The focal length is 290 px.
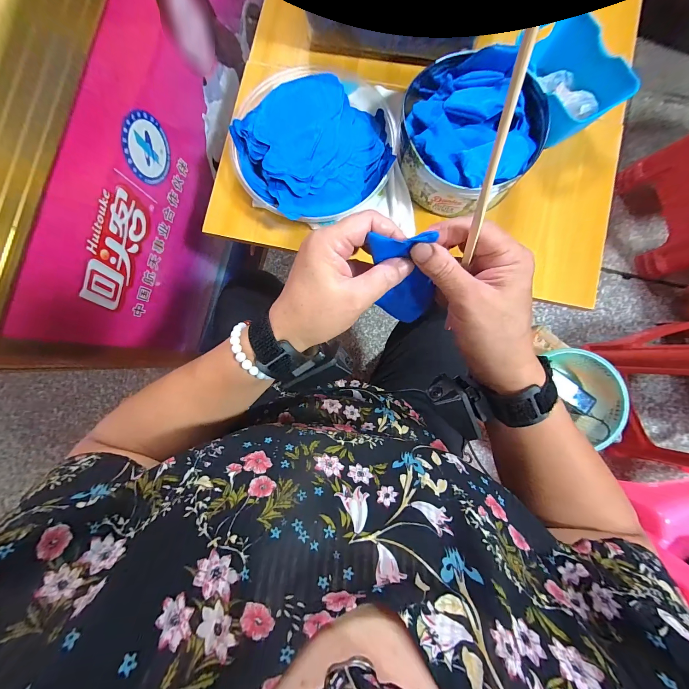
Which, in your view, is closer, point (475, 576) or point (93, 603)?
point (93, 603)

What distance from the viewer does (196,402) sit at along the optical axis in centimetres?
25.3

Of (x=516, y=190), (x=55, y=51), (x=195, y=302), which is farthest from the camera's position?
(x=195, y=302)

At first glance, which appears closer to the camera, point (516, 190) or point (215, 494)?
point (215, 494)

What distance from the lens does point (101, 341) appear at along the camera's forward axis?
428 millimetres

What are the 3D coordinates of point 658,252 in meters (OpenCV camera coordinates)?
(0.886, -0.259, 0.815)

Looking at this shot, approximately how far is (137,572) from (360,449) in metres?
0.151

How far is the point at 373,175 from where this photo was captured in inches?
17.08

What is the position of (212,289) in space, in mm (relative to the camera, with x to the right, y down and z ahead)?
(-307, -127, 673)

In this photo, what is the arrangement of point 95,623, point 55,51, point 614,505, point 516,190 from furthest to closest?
point 516,190, point 55,51, point 614,505, point 95,623

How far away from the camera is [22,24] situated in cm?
25.2

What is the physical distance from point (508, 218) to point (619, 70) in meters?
0.212

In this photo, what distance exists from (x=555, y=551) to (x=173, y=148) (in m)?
0.698

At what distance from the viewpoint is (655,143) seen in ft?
2.891

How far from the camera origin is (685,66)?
35.25 inches

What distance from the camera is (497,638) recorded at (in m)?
0.141

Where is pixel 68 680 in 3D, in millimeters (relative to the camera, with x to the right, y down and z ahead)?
(-107, 130, 112)

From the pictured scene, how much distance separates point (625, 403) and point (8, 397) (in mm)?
1713

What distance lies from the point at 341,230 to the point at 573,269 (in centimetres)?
39.9

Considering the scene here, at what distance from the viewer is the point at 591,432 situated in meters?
0.705

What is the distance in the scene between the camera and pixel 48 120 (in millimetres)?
286

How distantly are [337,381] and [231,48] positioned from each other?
0.638 meters

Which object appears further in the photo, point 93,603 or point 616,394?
point 616,394
